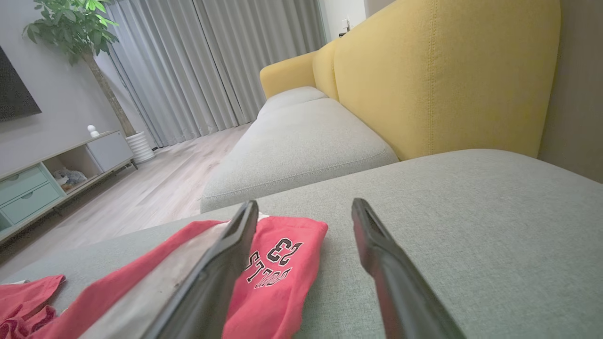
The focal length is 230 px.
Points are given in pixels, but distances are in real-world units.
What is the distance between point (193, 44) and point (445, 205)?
3.85m

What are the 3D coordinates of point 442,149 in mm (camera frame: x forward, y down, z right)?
(552, -93, 338)

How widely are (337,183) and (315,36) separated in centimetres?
344.2

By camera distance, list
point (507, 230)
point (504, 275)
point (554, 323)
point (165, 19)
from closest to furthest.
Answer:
point (554, 323) < point (504, 275) < point (507, 230) < point (165, 19)

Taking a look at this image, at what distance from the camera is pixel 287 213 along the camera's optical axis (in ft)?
1.17

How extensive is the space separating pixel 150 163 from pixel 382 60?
3103mm

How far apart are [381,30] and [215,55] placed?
10.653ft

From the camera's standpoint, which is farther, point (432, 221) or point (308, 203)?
point (308, 203)

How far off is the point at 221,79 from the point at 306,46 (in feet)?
4.28

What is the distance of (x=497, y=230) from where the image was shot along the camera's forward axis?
23.8 cm

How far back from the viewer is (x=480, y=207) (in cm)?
27.3

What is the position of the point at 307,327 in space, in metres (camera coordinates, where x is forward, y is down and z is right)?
(0.197, 0.119, 0.005)

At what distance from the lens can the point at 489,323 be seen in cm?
16.9

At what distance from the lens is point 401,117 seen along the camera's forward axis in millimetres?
627

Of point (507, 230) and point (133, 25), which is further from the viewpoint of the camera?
point (133, 25)

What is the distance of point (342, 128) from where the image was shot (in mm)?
781

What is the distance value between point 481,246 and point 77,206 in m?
2.96

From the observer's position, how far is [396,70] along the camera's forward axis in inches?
23.30

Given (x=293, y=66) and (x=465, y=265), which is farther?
(x=293, y=66)

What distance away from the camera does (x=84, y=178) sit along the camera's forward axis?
2257mm

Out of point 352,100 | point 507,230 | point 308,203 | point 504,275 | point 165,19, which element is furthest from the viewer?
point 165,19

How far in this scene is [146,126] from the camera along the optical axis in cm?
356.8

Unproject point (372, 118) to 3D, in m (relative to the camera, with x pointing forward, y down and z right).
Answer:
(0.858, -0.259, 0.263)
